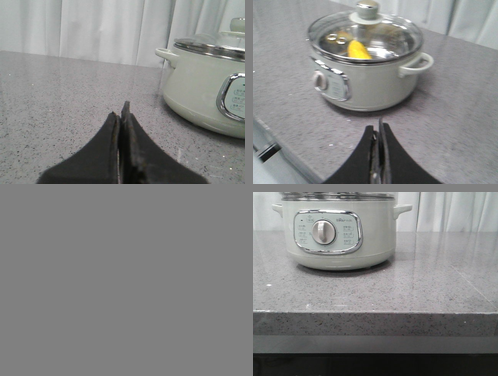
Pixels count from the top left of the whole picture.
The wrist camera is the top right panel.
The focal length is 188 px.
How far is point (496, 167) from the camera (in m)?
0.33
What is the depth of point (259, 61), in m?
0.57
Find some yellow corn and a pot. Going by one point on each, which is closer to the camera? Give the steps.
Yellow corn: at (357, 49), depth: about 44.3 cm
Pot: at (368, 82), depth: about 33.8 cm
Compare the depths: 33.8 < 44.3
Answer: pot
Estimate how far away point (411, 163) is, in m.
0.07
